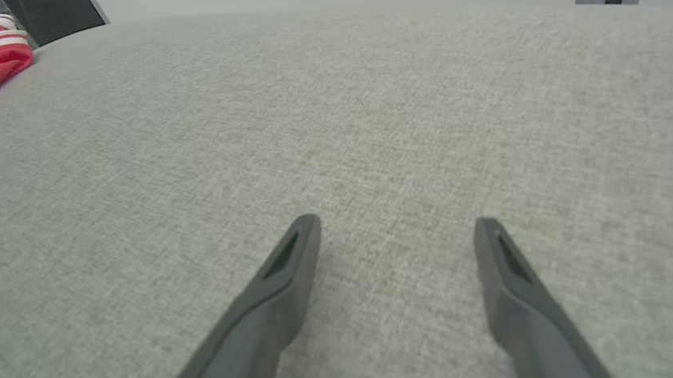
The surface at column 10, row 140 and the surface at column 519, row 219 sit about 26.0 cm from each other.
The surface at column 553, row 181 and the surface at column 217, row 264 sit about 10.0 cm from each other.
The surface at column 472, row 377 and the surface at column 468, row 300 sit about 1.8 cm from each other.
The depth at the surface at column 217, row 264 is 12.0 cm.
The estimated depth of the surface at column 468, row 300 from the camera is 8.7 cm.
